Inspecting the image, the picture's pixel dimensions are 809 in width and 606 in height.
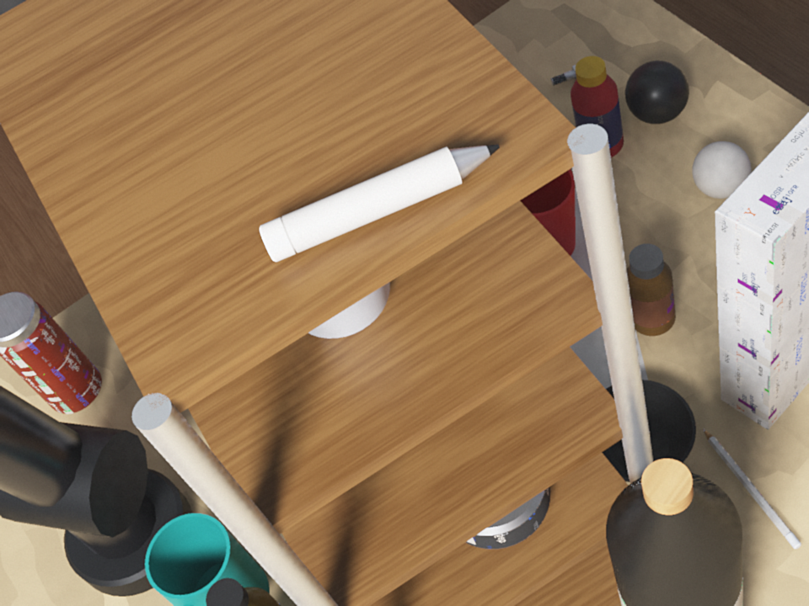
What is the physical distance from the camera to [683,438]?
1056mm

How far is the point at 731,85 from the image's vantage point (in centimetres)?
128.1

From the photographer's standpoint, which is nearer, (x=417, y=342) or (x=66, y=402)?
(x=417, y=342)

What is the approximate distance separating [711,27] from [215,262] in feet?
6.61

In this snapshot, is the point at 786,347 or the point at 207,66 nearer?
the point at 207,66

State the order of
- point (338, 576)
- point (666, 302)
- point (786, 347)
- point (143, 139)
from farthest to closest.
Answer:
1. point (666, 302)
2. point (786, 347)
3. point (338, 576)
4. point (143, 139)

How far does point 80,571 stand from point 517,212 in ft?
2.02

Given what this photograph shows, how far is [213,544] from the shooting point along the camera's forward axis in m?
1.07

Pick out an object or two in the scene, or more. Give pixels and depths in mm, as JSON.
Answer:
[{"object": "ball", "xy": [656, 92], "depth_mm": 1224}]

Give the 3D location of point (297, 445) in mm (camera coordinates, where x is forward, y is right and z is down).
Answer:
(655, -58, 78)

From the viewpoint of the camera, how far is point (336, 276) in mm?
534

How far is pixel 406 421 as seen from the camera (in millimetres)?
647

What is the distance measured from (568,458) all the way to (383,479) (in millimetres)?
122

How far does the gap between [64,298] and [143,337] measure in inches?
75.52

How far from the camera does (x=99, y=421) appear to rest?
1.23m

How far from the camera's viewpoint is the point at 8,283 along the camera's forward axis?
2433mm

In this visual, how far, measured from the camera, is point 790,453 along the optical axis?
104.1 centimetres

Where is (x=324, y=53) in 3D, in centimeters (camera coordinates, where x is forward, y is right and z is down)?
(61.5, -4.1, -12.9)
